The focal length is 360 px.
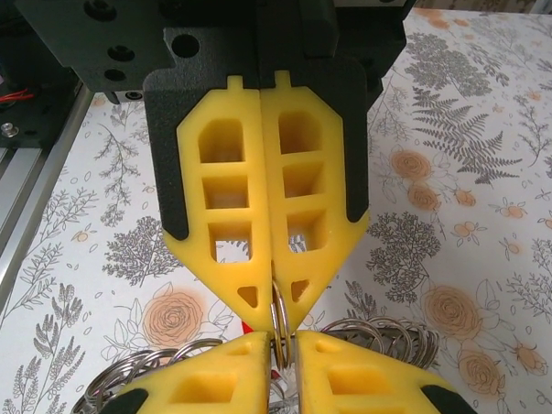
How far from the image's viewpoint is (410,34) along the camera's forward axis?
514 millimetres

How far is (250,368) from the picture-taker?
0.070 meters

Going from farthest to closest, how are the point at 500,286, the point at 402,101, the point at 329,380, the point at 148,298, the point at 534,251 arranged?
the point at 402,101
the point at 534,251
the point at 500,286
the point at 148,298
the point at 329,380

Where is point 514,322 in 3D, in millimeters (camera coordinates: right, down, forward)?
(171, 83, 250)

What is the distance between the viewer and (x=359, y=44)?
0.112 m

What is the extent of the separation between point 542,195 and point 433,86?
0.590 feet

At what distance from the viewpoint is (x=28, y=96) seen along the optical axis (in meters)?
0.350

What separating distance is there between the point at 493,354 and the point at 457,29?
0.487 metres

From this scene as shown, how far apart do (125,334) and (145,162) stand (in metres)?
0.157

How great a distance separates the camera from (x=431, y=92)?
42.3cm

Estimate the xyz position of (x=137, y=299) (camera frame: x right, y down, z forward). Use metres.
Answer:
(-0.095, 0.064, 0.245)

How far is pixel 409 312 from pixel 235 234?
0.198m

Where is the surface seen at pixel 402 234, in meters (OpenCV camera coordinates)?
(0.104, 0.022, 0.292)

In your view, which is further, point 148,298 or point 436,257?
point 436,257

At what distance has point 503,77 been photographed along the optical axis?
1.495ft

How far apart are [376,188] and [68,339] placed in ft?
0.865

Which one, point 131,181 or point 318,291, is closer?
point 318,291

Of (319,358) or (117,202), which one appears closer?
(319,358)

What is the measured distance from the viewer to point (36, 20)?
0.268 ft

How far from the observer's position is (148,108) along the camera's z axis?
8.1cm

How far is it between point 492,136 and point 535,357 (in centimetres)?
23.7

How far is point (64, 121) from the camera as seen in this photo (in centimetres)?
35.0

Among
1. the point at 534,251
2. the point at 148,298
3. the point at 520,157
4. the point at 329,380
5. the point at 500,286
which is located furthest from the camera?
the point at 520,157
